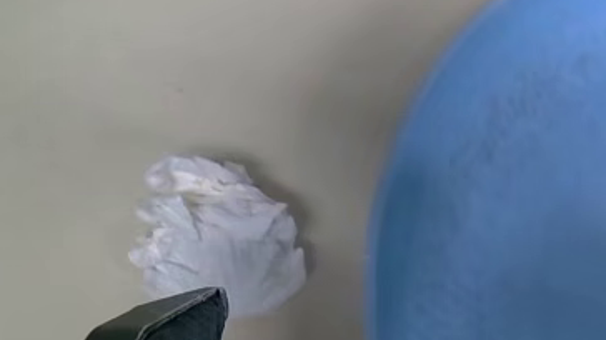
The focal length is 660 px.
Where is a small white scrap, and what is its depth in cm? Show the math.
Location: (220, 234)
Endpoints: (144, 222), (301, 253)
Apparent size = √((301 - 144)² + (253 - 222)²) = 160 px
Actual size ≈ 3.8 cm
Depth = focal length · actual size / apparent size = 660 · 3.8 / 160 = 15.7 cm
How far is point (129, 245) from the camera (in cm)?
15.4
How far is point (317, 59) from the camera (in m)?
0.174
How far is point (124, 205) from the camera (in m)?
0.158
